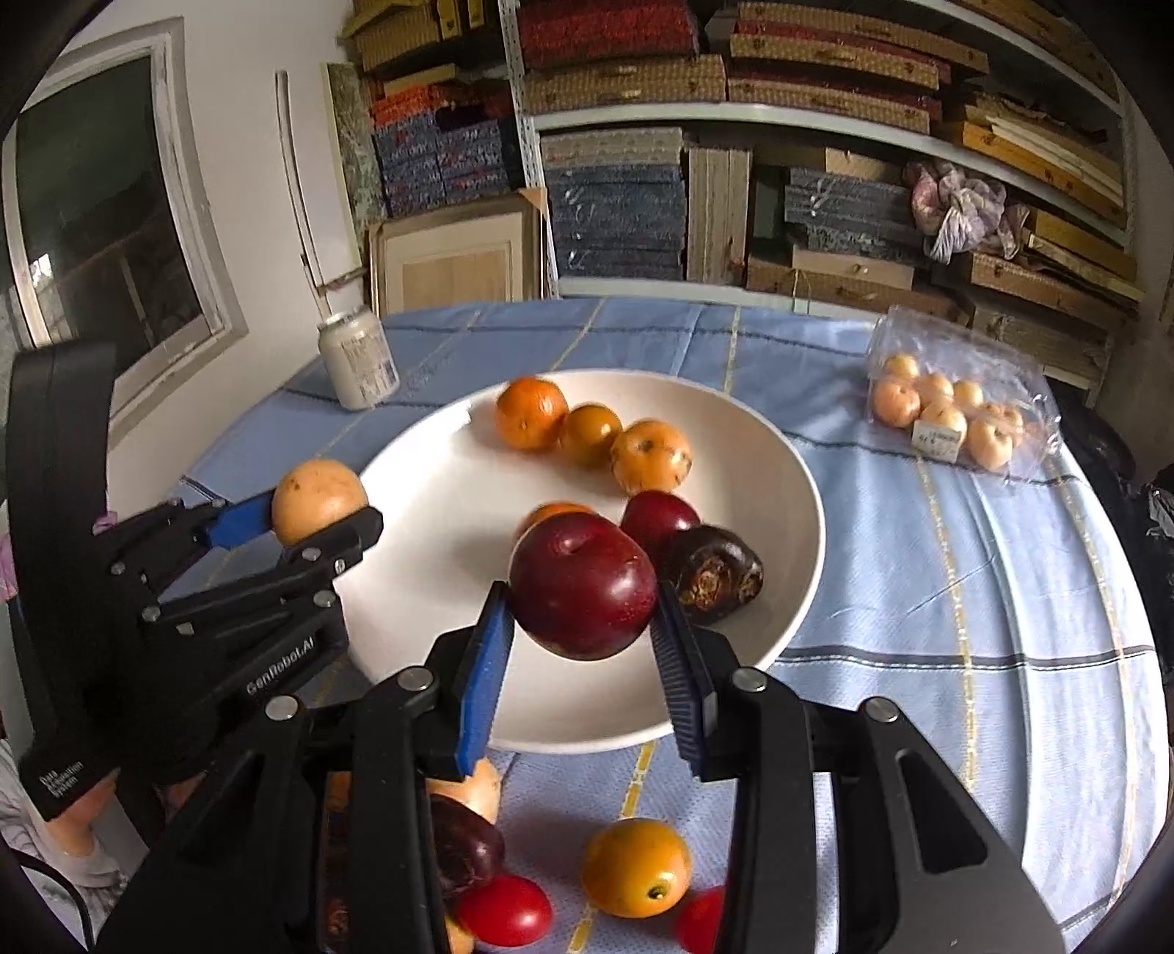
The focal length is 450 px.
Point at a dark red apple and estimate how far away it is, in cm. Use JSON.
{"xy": [583, 584], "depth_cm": 10.2}
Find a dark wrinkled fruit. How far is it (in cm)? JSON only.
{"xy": [712, 577], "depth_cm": 17.5}
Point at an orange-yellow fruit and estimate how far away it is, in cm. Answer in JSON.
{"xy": [636, 868], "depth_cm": 9.8}
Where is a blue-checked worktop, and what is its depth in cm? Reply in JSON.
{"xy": [954, 588], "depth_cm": 18.3}
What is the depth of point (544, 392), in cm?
27.6
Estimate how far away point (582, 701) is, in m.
0.167
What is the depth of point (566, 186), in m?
1.079
